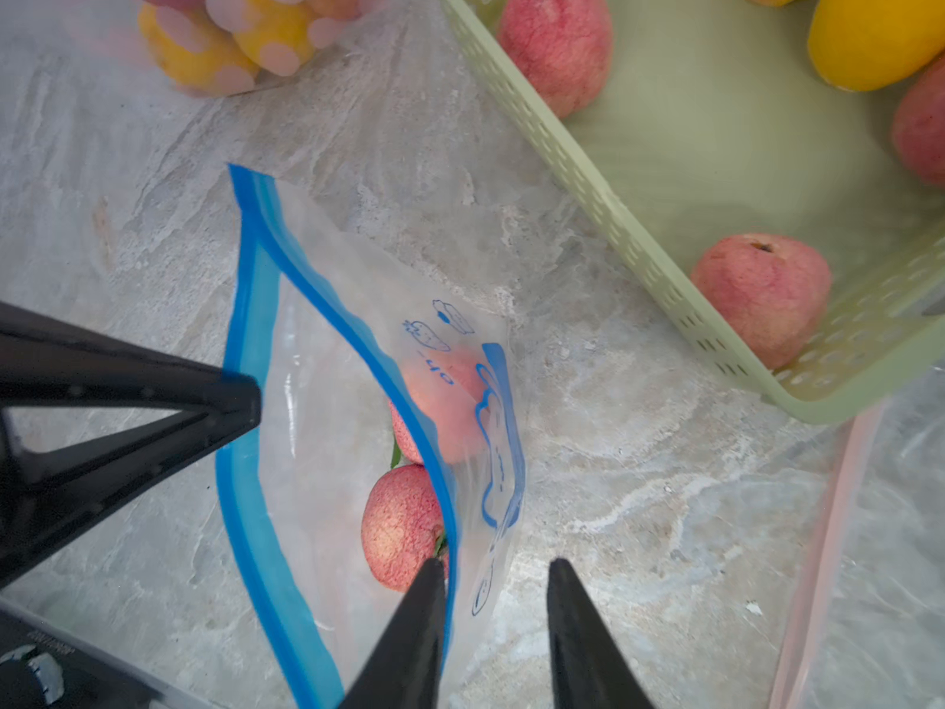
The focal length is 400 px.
gripper translation to the pink peach located at [553, 35] (centimeters): 3 to the right / 14 up / 20 forward
gripper translation to the green basket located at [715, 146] (centimeters): 13 to the right / 9 up / 22 forward
